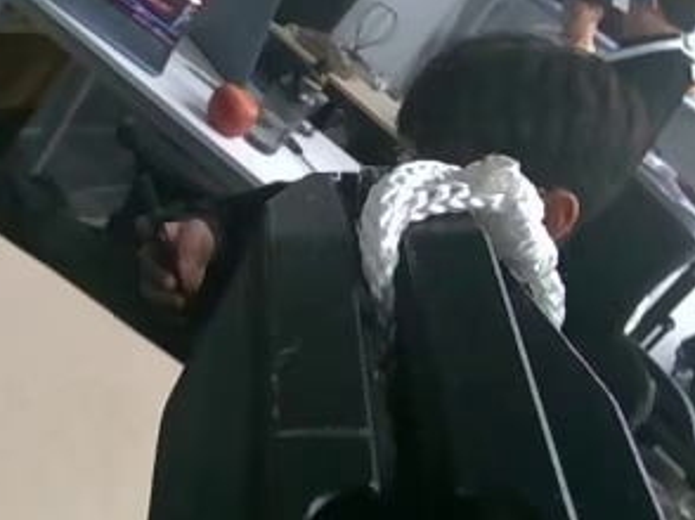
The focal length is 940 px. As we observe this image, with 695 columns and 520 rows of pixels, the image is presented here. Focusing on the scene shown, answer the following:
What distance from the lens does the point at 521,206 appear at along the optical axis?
0.098 meters

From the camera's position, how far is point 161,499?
0.223ft

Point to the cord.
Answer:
(462, 204)

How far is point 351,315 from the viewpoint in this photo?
0.236ft

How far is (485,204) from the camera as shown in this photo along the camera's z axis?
94mm

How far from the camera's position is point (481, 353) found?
6.9 centimetres

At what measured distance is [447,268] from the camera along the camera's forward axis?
76mm

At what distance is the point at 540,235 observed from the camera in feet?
0.327
